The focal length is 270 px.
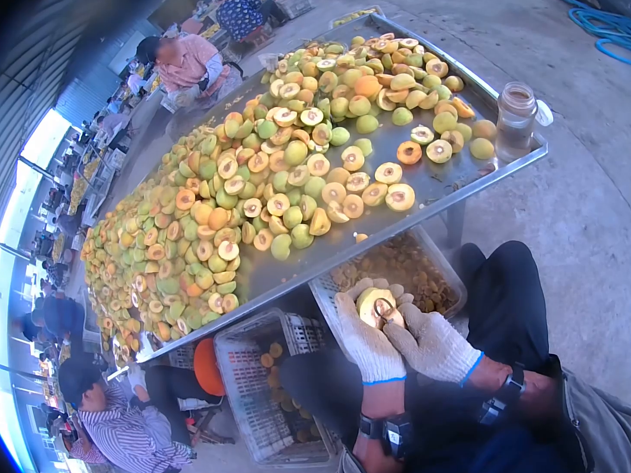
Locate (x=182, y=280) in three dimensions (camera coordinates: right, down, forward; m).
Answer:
(-0.435, 0.132, 0.773)

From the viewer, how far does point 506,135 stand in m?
0.427

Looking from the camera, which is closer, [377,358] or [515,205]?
[377,358]

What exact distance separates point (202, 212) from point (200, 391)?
3.055 feet

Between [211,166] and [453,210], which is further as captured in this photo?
[453,210]

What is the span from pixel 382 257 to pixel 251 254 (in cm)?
45.2

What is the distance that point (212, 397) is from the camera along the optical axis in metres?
1.116

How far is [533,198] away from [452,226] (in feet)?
1.305

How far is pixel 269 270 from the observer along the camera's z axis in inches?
29.16

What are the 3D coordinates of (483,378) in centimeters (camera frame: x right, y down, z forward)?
(21.2, 18.7, 25.9)

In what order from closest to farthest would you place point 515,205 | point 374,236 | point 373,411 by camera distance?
point 373,411 → point 374,236 → point 515,205

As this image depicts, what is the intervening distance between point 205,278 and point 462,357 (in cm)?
70.7

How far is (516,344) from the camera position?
12.92 inches

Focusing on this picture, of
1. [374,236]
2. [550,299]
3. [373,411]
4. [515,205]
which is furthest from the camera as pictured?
[515,205]

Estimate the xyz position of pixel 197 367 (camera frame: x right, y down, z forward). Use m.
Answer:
(-0.565, 0.575, 1.026)

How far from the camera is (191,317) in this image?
73.5 centimetres

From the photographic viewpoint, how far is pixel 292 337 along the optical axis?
79.2cm

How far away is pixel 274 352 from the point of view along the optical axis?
104.4 centimetres

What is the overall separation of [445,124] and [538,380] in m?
0.593

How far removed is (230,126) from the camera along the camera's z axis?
723 mm

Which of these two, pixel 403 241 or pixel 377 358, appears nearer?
pixel 377 358

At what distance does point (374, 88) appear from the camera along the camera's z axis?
26.52 inches

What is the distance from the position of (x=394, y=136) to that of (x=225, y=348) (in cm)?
95.3
